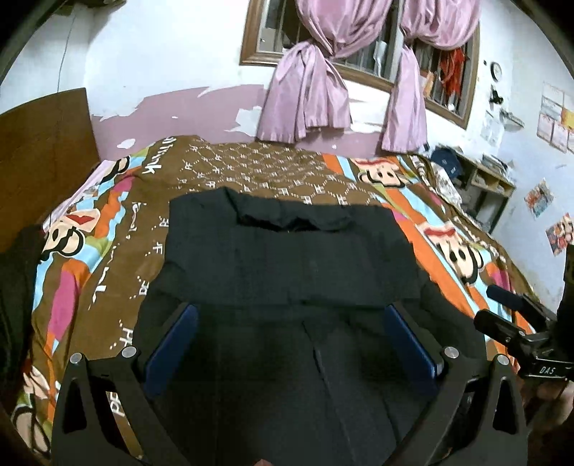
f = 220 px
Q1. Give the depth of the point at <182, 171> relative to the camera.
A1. The image puts the point at <182, 171> at a depth of 67.9 centimeters.

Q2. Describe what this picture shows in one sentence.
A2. A large black garment is spread out on a bed with a colourful patterned cover, with robot grippers at the edges of the view and pink curtains tied back in front of a window-like opening in the wall behind.

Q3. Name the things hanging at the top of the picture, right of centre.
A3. Pink curtains

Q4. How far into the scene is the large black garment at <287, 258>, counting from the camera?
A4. Along the camera's viewing axis, the large black garment at <287, 258> is 33.5 centimeters out.

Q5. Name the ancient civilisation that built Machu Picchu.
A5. Machu Picchu was built by the Inca.

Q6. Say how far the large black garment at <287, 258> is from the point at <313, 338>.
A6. In the real scene, the large black garment at <287, 258> and the point at <313, 338> are separated by 12.7 centimeters, point to point.

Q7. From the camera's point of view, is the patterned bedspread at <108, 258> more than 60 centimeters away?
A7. no

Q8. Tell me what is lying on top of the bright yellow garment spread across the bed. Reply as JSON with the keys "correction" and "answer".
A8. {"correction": "The garment spread across the bed is black, not bright yellow.", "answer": "Nothing appears to be lying on top of it."}

